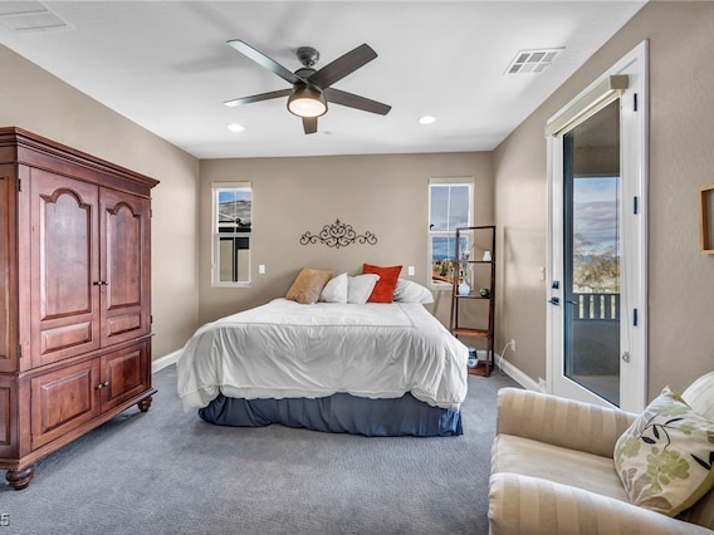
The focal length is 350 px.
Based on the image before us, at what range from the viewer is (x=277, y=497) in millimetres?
1814

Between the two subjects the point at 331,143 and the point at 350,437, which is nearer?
the point at 350,437

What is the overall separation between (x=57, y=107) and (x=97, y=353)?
1.96 m

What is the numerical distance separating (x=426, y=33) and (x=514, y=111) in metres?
1.57

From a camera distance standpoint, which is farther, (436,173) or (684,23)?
(436,173)

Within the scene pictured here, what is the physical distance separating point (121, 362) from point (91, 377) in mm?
282

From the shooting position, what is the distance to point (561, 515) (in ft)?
3.14

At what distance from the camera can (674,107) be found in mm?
1793

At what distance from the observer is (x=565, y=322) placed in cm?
286

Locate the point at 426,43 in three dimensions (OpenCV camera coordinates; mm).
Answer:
(454, -1479, 2312)

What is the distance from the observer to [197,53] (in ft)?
7.72

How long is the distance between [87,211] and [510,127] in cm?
392

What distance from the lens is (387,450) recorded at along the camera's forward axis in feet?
7.59

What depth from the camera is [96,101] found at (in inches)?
117

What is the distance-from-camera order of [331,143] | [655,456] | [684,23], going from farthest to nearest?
[331,143] > [684,23] > [655,456]

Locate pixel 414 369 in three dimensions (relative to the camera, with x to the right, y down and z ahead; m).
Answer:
(0.39, 0.71, 2.42)

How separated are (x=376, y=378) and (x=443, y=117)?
2604 millimetres

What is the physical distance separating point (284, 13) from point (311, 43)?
293mm

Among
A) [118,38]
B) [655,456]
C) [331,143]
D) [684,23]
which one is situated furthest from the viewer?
[331,143]

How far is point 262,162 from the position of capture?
4.71 m

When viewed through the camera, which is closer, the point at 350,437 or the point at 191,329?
the point at 350,437

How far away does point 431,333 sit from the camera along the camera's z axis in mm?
2466

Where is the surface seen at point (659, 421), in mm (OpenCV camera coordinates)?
(1000, 511, 1203)
